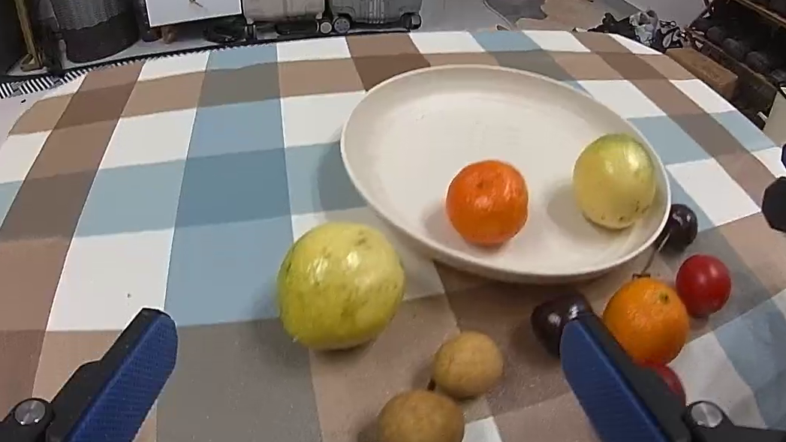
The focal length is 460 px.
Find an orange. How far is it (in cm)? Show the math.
Location: (486, 196)
Edge pixels: (487, 160), (487, 245)
Size in the image = 245 - 160 = 85 px
True size: about 4.1 cm
Depth = focal length * true size / size in the image = 460 * 4.1 / 85 = 22.2 cm
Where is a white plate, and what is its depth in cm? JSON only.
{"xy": [432, 121], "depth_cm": 31.5}
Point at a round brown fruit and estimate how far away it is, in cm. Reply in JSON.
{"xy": [420, 423], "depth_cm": 13.5}
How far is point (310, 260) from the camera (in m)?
0.164
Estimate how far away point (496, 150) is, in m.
0.292
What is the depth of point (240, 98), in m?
0.346
